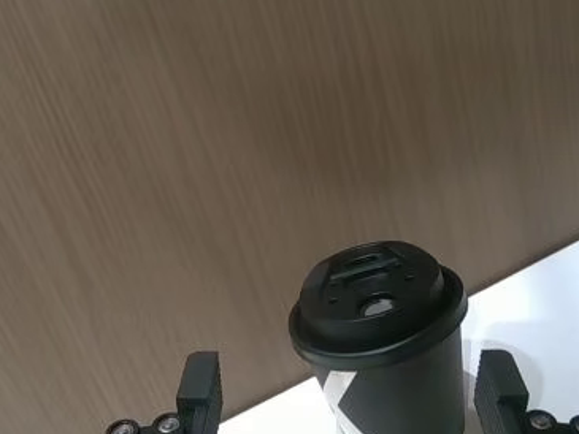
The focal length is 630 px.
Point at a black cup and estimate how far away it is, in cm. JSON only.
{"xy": [376, 319], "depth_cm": 28.0}
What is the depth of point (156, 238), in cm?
36.2
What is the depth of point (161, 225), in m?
0.361
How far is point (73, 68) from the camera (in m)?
0.318
